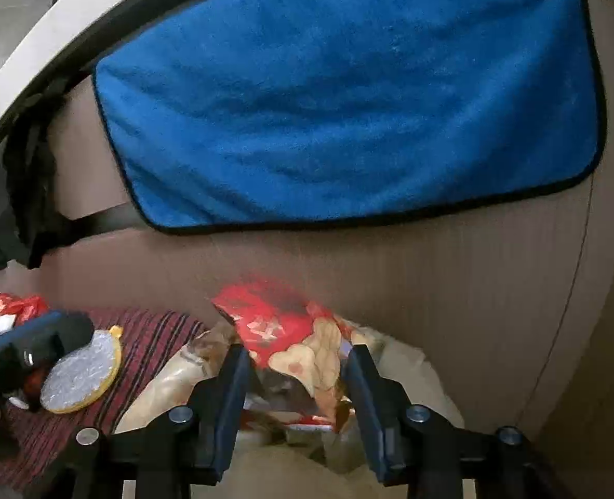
(1) Need depth of point x=234, y=40 from the camera. No need to be exact.
Solution: Its depth is about 16 centimetres.
(2) Does point x=508, y=205 appear deeper in the image than point x=471, y=75? Return a boolean.
Solution: true
(3) depth of point x=169, y=402
No need to be exact.
Solution: About 21 centimetres from the camera.
